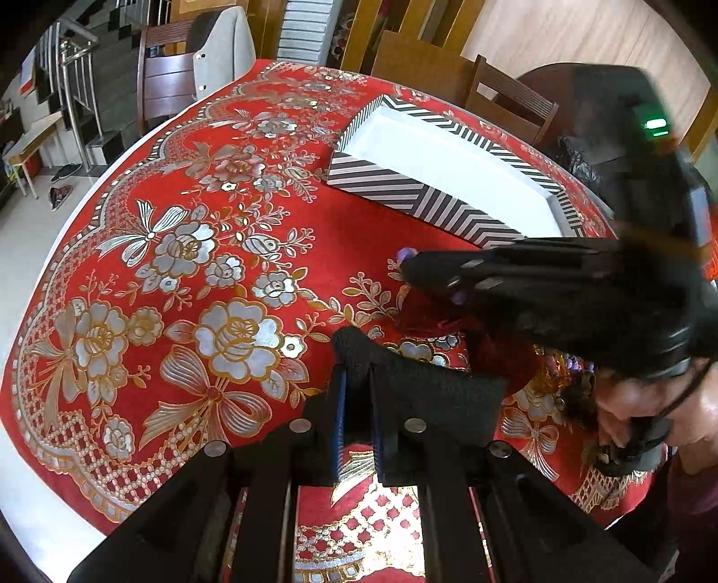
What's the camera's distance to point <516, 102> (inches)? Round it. 31
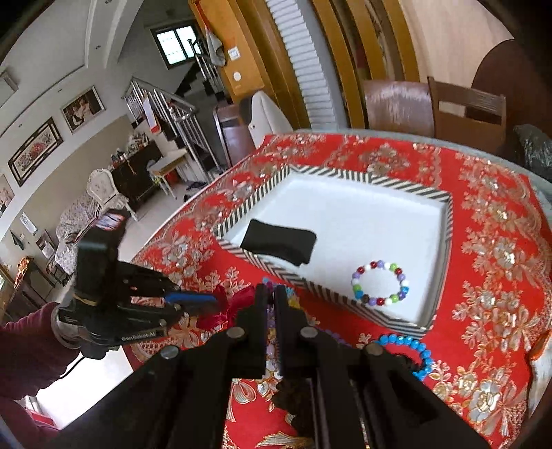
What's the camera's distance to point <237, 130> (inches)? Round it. 44
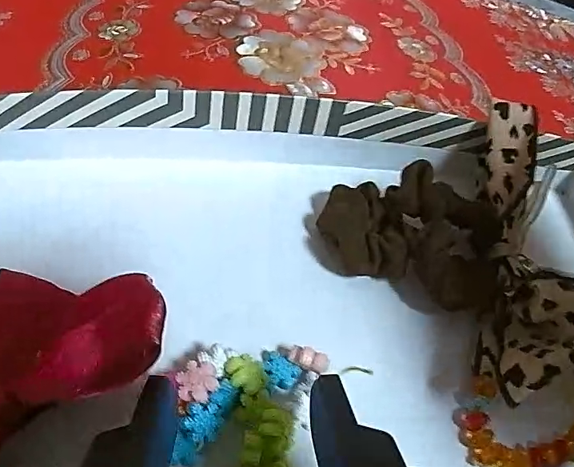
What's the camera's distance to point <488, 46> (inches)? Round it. 14
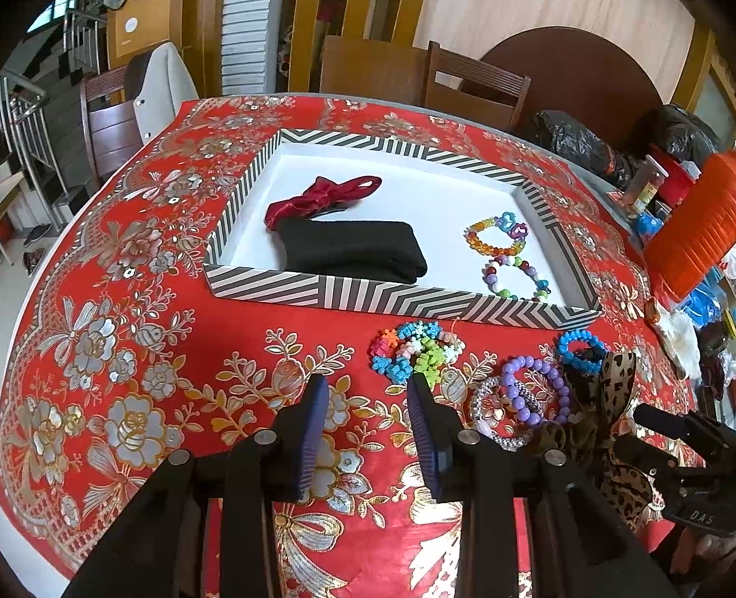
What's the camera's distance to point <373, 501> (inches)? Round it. 5
